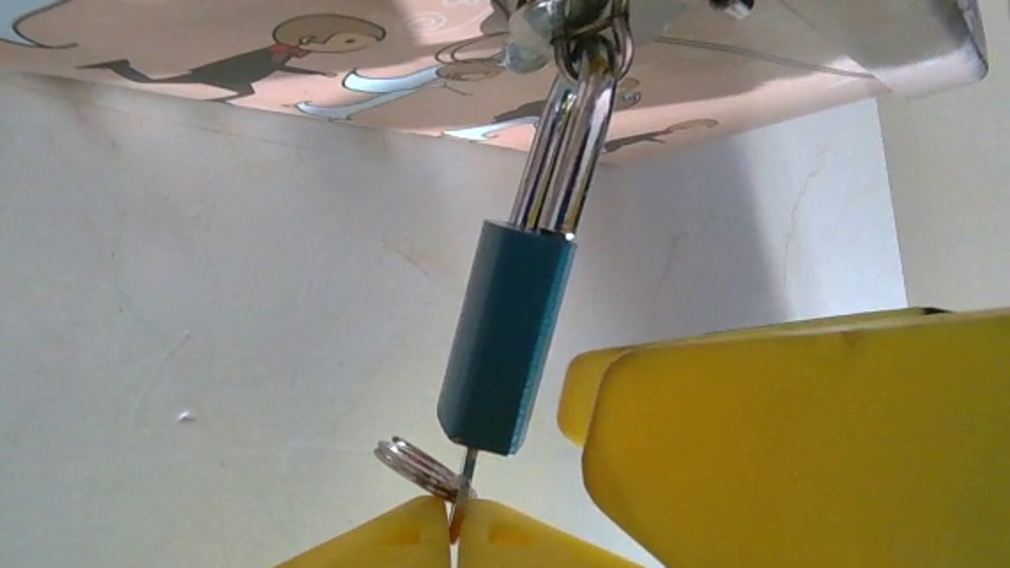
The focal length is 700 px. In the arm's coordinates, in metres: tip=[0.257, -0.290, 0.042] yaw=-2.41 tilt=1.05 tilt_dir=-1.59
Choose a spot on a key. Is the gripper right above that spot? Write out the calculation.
Key: at (460, 512)
Going straight down, the gripper lands at: (326, 524)
Offset right in the image ≈ -0.006 m (measured in the arm's xy plane; from this camera angle, the point appears right of the landing spot)
Offset up in the image ≈ 0.004 m
Image right, in the arm's axes = (cos(yaw), sin(yaw)) = (cos(-2.41), sin(-2.41)) = (-0.744, -0.668)
Image up, in the arm's axes = (-sin(yaw), cos(yaw)) = (0.668, -0.744)
Move = offset right × image right + offset up × image up = -0.006 × (-0.744, -0.668) + 0.004 × (0.668, -0.744) = (0.007, 0.001) m
Goal = tip + move = (0.257, -0.290) + (0.007, 0.001) = (0.264, -0.289) m
Length of the move = √(0.007² + 0.001²) = 0.007 m
Lined up (within 0.02 m)? 0.007 < 0.02, so yes
